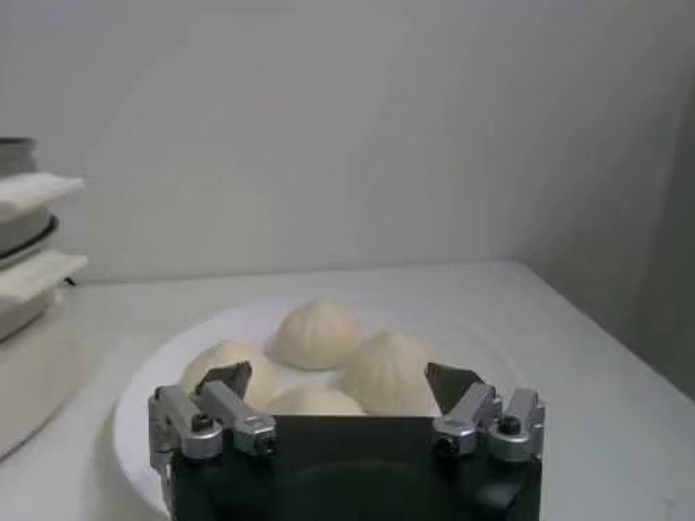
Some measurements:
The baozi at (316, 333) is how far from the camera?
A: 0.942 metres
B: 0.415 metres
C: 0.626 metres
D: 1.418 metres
B: 0.415 metres
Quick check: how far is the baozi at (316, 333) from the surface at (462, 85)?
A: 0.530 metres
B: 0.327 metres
B: 0.327 metres
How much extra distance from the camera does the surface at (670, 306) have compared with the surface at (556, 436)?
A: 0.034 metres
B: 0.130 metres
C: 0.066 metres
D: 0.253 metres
D: 0.253 metres
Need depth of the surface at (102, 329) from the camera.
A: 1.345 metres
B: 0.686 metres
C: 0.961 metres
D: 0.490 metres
D: 0.490 metres
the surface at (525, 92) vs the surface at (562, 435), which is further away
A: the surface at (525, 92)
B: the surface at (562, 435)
A: the surface at (525, 92)
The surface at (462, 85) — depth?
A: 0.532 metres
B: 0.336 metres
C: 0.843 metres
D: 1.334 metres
A: 0.532 metres
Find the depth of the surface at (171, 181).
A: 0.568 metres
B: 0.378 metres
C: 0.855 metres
A: 0.568 metres
